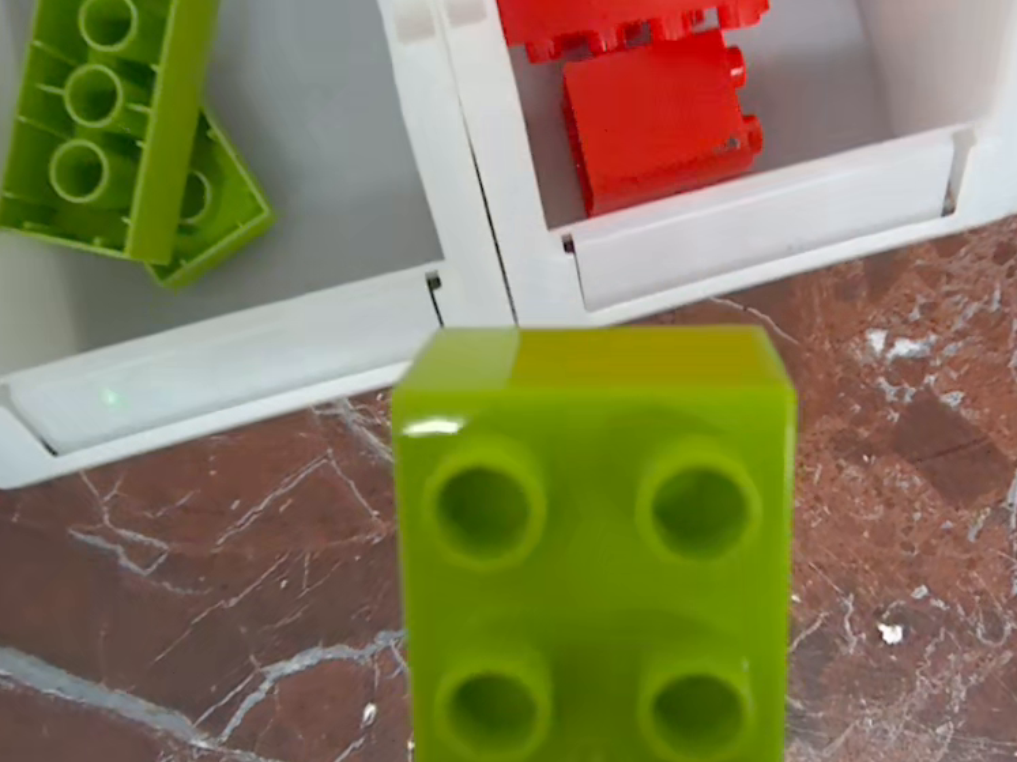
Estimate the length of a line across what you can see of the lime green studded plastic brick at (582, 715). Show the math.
Physical span ≈ 3.0 cm
Edges: (414, 715), (783, 715)
Span in pixels = 783 - 414 = 369 px
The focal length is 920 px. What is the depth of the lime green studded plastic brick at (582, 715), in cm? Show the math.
Depth = focal length * physical span / span in pixels = 920 * 3.0 / 369 = 7.5 cm
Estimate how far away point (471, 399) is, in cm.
6.9
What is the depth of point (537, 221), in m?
0.185
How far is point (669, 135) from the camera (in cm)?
21.2
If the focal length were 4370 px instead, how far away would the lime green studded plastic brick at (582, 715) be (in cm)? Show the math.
Depth = focal length * physical span / span in pixels = 4370 * 3.0 / 369 = 35.5 cm
